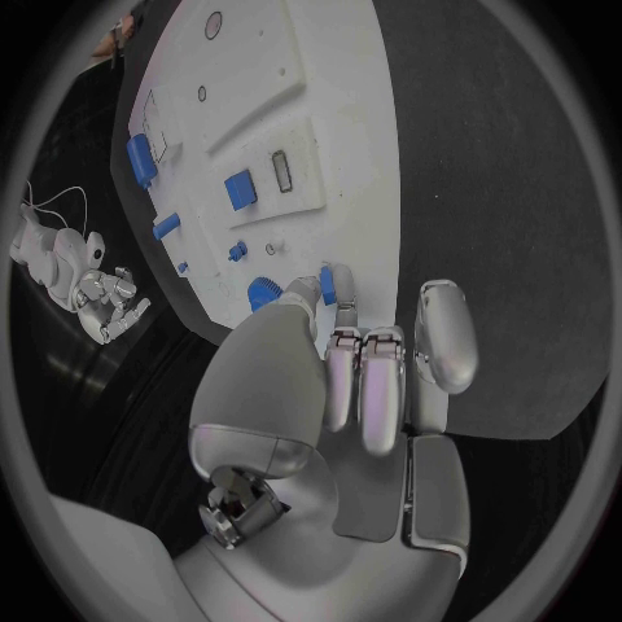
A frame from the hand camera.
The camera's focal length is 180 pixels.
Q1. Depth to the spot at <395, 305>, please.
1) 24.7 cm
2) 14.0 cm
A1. 2)

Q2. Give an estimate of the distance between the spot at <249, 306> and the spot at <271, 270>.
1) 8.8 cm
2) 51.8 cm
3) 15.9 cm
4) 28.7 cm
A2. 1)

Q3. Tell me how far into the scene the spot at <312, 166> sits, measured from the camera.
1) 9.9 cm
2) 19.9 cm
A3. 1)

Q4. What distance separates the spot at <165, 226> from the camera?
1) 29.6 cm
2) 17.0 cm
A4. 2)

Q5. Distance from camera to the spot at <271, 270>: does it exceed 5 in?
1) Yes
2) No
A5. 1)

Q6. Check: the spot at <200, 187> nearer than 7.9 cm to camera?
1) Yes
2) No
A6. 2)

